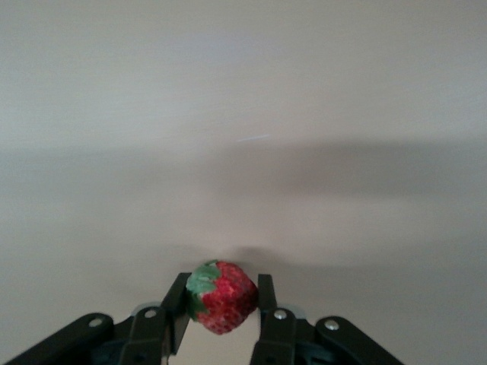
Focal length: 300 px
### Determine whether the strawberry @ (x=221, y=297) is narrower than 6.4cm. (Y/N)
Y

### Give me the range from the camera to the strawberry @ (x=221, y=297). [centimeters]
Estimated at 13.6cm.

